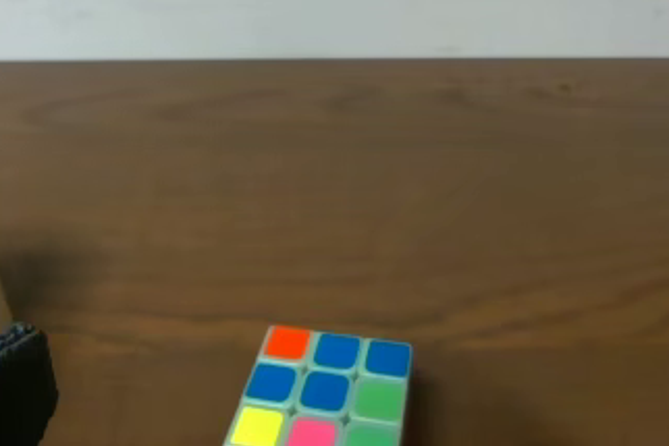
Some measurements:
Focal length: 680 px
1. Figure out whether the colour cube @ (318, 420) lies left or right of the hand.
Left
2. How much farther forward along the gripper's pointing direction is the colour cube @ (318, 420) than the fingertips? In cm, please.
About 9.2 cm
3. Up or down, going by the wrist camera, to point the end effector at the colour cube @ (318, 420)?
Down
